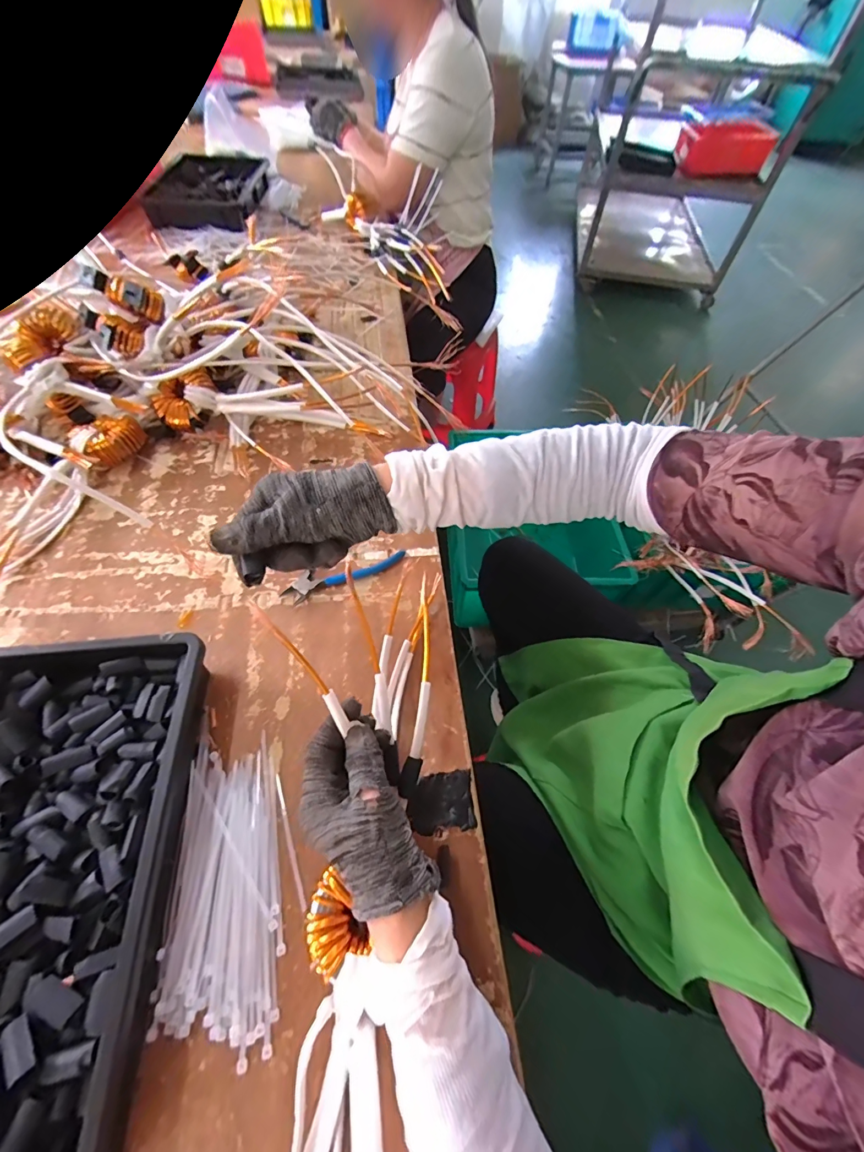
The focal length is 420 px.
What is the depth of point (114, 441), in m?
0.564
